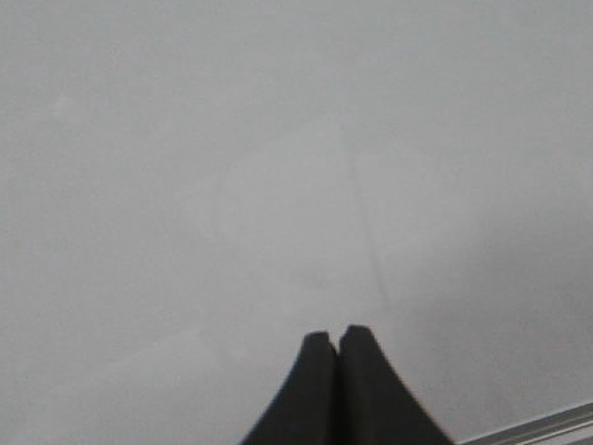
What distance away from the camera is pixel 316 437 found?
7.9 centimetres

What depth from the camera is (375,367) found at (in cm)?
9.7

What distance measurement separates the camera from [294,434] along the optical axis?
0.263 ft

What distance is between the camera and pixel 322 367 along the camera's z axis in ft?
0.319

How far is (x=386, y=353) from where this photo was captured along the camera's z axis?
28.1 centimetres

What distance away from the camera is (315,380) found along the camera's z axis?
9.3cm

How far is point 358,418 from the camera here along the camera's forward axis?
84mm
